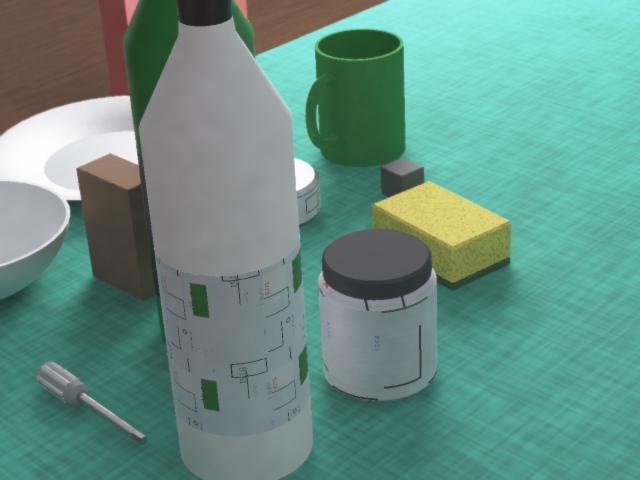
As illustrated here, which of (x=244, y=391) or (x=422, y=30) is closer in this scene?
(x=244, y=391)

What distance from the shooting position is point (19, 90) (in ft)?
10.566

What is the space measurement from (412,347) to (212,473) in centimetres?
15.8

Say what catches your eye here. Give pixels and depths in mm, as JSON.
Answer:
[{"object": "screwdriver", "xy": [80, 396], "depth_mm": 901}, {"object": "box", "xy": [116, 224], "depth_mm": 1011}]

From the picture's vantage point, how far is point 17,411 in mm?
910

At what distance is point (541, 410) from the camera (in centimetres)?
88.1

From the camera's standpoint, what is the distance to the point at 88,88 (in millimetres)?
3209

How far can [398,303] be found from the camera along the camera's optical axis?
2.812 ft

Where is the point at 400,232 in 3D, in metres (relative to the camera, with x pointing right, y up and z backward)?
(0.056, 0.005, -0.904)

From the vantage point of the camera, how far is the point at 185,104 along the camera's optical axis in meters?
0.716

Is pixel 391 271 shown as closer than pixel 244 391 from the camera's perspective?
No

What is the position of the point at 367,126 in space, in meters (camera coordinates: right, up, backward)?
(0.043, 0.104, -1.199)

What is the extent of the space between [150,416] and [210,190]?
0.234m

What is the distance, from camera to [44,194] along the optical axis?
109.4 centimetres

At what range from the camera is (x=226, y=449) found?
81.4cm

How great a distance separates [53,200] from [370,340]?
0.350 m

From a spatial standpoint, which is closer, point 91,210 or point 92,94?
point 91,210

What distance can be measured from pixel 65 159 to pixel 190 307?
0.529 metres
